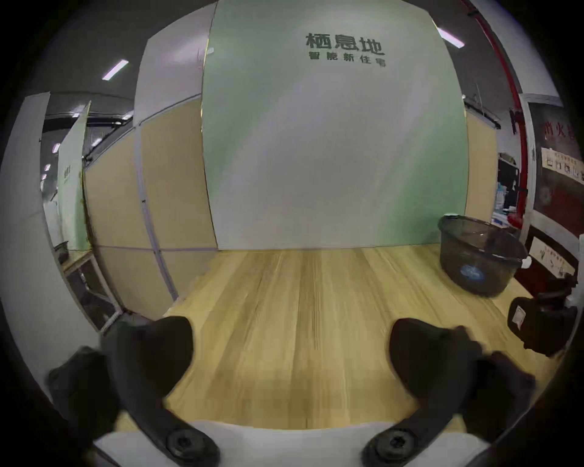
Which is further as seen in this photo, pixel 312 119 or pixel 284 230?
pixel 284 230

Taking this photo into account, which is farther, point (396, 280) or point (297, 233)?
point (297, 233)

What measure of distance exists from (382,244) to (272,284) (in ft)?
1.510

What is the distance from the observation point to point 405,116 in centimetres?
45.6

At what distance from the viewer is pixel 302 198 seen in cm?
60.4

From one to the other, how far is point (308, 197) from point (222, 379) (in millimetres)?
574

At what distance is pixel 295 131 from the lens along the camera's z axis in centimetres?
52.3

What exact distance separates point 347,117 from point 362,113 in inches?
2.42

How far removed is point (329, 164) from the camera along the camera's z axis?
55.5 centimetres

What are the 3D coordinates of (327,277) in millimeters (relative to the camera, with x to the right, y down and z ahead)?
(103, 127, 495)

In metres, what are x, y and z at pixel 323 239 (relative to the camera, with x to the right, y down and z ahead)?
(0.119, 0.020, 0.653)

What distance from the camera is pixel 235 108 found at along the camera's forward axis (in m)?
0.499

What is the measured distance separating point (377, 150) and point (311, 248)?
443mm

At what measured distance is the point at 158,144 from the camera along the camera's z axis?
55.2 cm

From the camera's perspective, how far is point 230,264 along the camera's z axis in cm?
59.3

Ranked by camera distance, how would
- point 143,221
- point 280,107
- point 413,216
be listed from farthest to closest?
point 143,221
point 413,216
point 280,107

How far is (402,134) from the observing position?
48.5cm

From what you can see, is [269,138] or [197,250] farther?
[197,250]

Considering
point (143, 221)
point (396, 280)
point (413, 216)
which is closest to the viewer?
point (396, 280)

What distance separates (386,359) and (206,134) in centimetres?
84.3

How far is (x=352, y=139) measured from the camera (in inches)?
20.35

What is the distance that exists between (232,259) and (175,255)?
37.7cm

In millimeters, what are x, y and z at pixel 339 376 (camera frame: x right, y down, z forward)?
(80, 240, 221)
